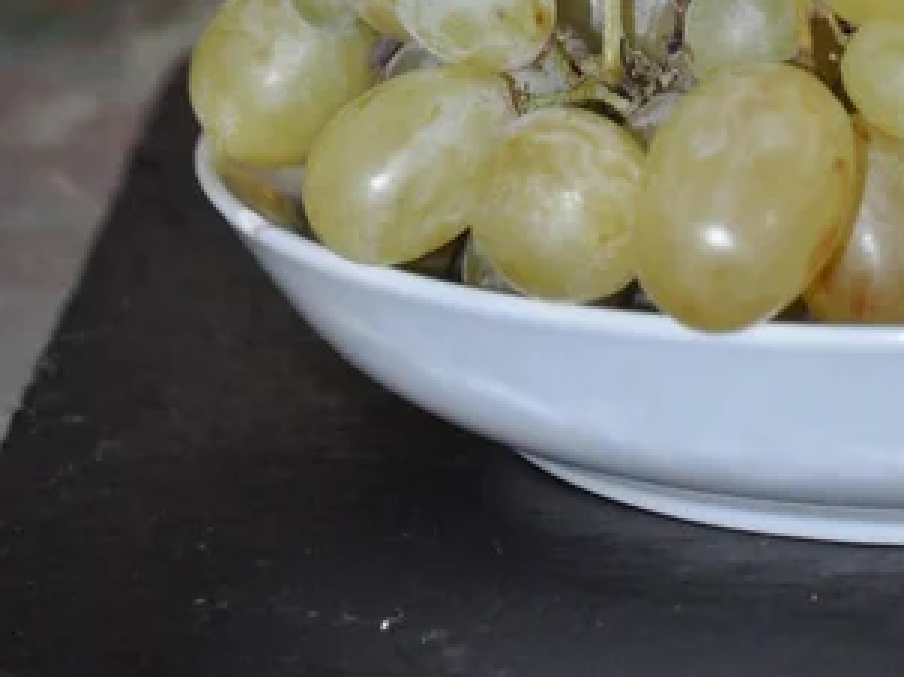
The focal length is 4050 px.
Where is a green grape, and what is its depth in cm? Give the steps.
Position in the image: (743, 196)
Edge pixels: (686, 322), (803, 70)
Span in pixels = sqrt((803 - 686)**2 + (322 - 70)**2) = 278 px
True span ~ 2.8 cm
Depth = focal length * true span / span in pixels = 4050 * 2.8 / 278 = 40.8 cm
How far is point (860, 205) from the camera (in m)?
0.43
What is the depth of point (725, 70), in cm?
42.5
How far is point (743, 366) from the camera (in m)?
0.41
